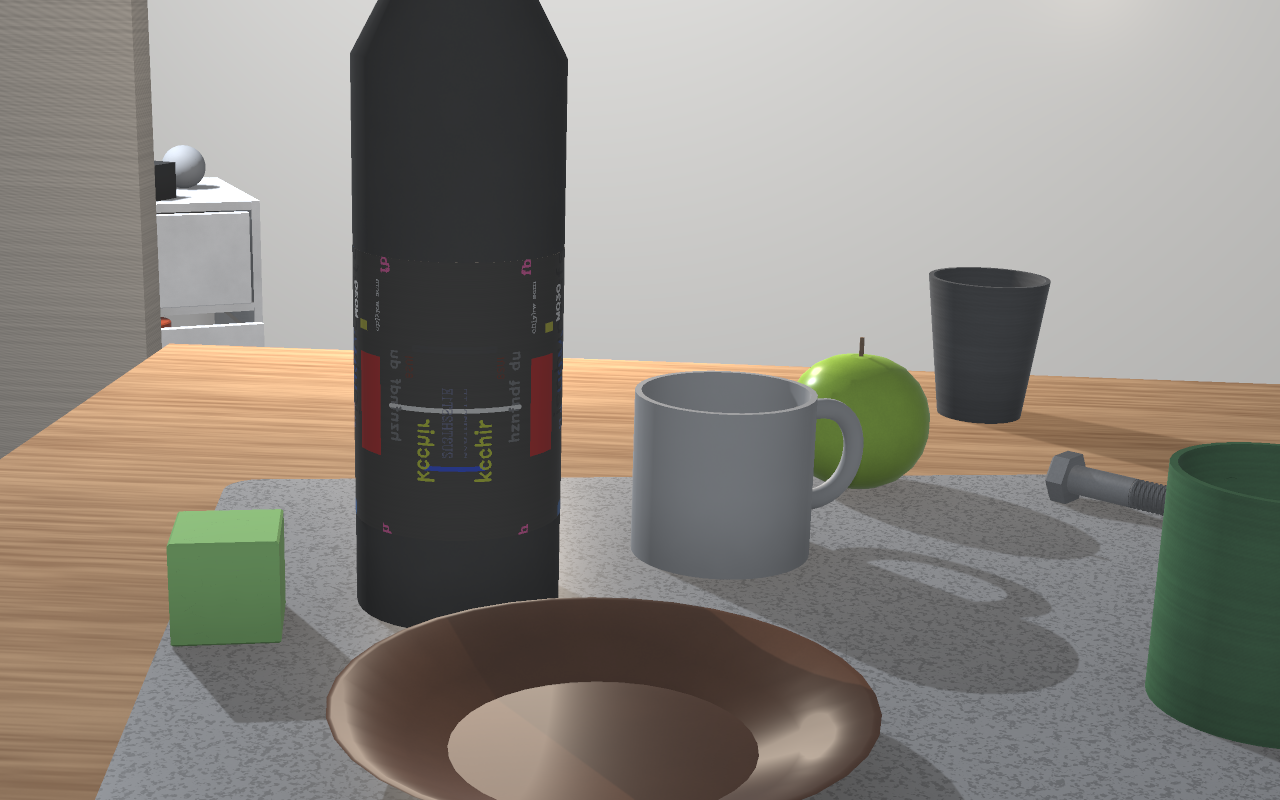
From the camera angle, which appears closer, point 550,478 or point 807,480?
point 550,478

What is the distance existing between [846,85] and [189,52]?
72.98 inches

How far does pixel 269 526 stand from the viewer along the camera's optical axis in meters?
0.690

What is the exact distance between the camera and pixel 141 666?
0.660 metres

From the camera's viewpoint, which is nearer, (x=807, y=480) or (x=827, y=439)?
(x=807, y=480)

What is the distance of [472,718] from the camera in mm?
611

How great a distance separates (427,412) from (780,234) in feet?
11.825

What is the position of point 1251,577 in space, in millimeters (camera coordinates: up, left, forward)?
(-64, -219, 605)

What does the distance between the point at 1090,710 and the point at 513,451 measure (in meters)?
0.248

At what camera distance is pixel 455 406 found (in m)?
0.676

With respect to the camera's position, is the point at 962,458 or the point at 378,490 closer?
the point at 378,490

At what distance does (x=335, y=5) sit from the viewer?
4.495 metres

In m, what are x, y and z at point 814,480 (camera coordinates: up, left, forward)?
(-0.044, -0.096, 0.926)

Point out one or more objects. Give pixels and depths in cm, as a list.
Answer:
- cup (984, 340): 104.1 cm
- plate (602, 705): 62.5 cm

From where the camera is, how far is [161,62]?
185.47 inches

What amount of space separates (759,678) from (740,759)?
54 millimetres

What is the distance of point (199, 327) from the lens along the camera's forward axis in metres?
2.448

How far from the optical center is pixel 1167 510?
2.101ft
